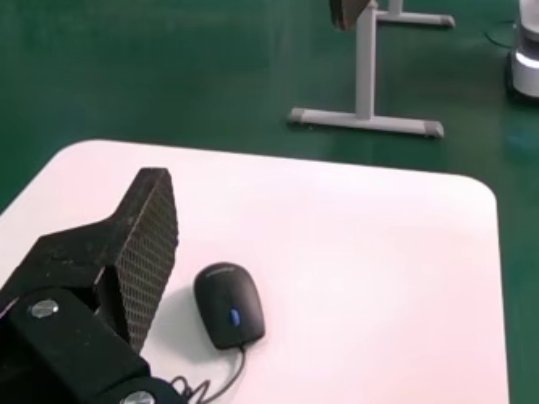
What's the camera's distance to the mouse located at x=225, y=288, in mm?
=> approximately 646 mm
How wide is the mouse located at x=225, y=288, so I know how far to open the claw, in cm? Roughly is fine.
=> approximately 6 cm
